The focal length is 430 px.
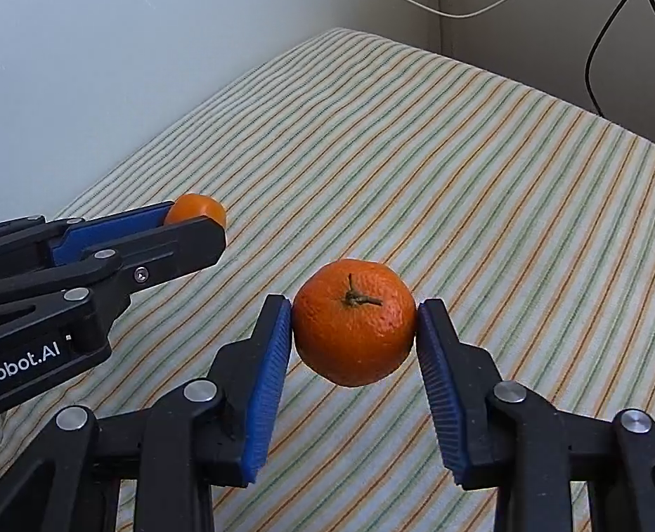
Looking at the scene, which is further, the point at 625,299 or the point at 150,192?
the point at 150,192

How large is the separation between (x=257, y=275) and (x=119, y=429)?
5.19 inches

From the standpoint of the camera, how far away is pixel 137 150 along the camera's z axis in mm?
289

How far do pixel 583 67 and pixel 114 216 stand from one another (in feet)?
1.41

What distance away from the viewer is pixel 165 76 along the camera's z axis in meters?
0.27

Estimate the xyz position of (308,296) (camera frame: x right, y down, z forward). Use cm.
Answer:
(-0.5, 0.8, 12.1)

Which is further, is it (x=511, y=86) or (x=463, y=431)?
(x=511, y=86)

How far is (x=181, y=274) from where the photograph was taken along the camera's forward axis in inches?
5.61

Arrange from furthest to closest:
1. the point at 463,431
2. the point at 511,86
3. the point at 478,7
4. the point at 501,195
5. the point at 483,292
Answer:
the point at 478,7, the point at 511,86, the point at 501,195, the point at 483,292, the point at 463,431

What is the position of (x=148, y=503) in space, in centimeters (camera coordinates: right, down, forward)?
(-2.7, 3.7, 5.4)

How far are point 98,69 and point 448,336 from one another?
0.869 feet

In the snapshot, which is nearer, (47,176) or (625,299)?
(625,299)

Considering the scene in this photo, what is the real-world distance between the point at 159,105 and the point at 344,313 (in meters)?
0.25

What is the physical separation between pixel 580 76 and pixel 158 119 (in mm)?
399

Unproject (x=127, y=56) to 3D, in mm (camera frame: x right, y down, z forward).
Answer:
(-137, -134, 243)

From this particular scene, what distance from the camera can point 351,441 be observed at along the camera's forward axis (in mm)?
153

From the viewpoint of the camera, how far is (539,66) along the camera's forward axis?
38.9cm

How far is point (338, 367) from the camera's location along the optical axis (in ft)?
0.38

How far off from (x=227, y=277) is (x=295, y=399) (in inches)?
2.82

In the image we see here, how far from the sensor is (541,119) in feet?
0.72

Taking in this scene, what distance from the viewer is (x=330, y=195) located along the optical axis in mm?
221

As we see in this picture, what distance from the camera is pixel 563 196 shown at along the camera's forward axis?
188mm

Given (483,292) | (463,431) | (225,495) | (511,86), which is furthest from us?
(511,86)
